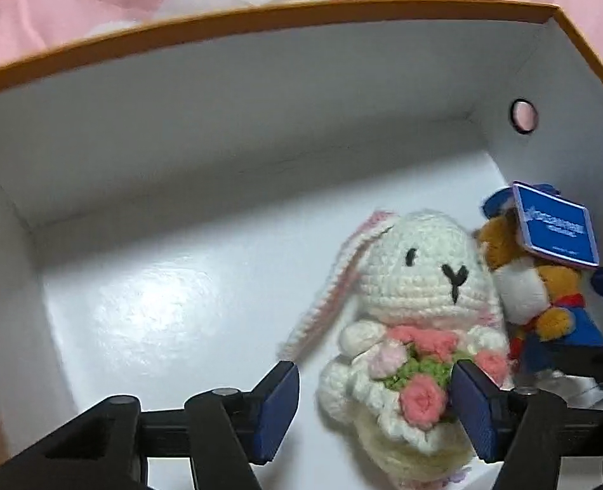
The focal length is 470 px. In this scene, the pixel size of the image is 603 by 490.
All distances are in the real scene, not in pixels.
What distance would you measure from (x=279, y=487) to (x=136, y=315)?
4.25 inches

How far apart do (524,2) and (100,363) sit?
0.278 m

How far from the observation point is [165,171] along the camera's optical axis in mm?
238

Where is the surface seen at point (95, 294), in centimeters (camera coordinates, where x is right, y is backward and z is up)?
(-10.6, -22.5, -2.4)

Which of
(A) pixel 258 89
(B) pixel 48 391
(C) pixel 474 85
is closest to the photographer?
(B) pixel 48 391

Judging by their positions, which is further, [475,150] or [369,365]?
[475,150]

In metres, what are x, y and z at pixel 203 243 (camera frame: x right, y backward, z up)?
(-0.052, -0.246, 0.001)

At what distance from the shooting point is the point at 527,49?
9.42 inches

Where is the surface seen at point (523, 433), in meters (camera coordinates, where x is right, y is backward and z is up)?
(0.042, -0.079, -0.037)

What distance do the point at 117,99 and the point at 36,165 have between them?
0.050 metres

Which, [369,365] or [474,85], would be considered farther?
[474,85]

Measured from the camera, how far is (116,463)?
0.072m

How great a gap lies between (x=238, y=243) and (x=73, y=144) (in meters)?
0.101

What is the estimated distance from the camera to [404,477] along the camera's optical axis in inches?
6.90

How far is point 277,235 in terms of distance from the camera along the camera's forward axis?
0.835 ft

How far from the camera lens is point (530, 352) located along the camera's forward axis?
0.688 feet

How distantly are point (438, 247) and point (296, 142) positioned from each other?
0.111m

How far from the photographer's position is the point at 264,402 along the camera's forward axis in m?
0.114

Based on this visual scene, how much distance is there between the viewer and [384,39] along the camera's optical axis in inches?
7.90

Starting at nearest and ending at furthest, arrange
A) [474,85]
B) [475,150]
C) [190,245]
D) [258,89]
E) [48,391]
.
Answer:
[48,391], [258,89], [190,245], [474,85], [475,150]

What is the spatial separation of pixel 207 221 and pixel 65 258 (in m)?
0.080

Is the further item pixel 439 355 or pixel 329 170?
pixel 329 170

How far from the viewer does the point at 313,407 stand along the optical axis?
0.731 feet
